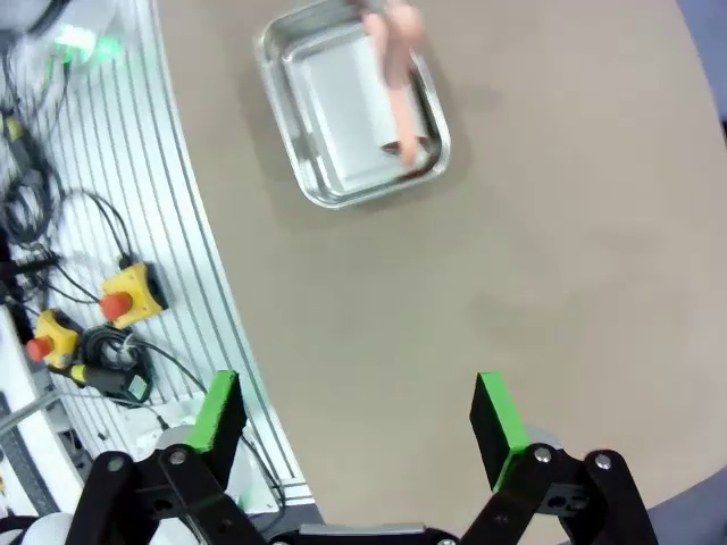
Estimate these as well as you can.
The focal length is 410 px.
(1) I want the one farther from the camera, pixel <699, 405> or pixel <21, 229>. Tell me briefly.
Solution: Probably pixel <21, 229>.
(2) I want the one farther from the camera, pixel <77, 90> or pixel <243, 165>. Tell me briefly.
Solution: Probably pixel <77, 90>.
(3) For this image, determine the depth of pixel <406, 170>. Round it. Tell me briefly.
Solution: About 37 cm from the camera.
